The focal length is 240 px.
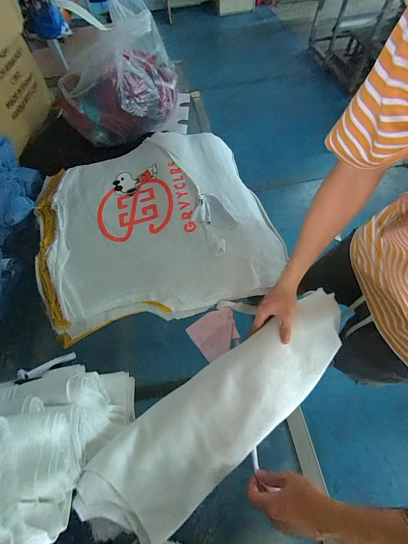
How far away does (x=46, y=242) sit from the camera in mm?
645

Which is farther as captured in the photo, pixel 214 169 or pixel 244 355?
pixel 214 169

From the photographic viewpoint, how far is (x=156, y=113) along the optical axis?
886mm

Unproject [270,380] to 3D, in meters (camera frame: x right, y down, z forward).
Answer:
(0.133, 0.217, 0.500)

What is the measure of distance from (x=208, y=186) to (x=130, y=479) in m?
0.693

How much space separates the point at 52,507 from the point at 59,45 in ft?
6.370

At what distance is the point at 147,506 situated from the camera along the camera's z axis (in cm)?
42.9

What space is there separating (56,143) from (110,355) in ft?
3.498

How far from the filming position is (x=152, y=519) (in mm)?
426

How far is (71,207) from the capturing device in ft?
2.320

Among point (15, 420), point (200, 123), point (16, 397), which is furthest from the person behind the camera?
point (200, 123)

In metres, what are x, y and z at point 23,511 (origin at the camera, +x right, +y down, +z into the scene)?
(-0.216, 0.286, 0.296)

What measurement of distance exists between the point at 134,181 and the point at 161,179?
0.095m

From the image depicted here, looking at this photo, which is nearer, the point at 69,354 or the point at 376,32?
the point at 69,354

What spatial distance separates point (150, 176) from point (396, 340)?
2.472 feet

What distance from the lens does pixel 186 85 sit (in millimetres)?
1093

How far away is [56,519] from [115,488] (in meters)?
0.127

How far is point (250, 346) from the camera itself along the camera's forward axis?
53.6cm

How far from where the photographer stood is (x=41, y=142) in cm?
107.1

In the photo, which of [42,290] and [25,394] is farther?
[42,290]

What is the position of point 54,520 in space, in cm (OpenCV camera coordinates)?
(-18.6, 30.6, 30.8)

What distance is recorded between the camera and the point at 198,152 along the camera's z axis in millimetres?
789

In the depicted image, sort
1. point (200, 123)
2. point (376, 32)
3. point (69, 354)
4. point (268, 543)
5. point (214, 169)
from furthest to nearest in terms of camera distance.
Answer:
point (376, 32), point (200, 123), point (214, 169), point (69, 354), point (268, 543)
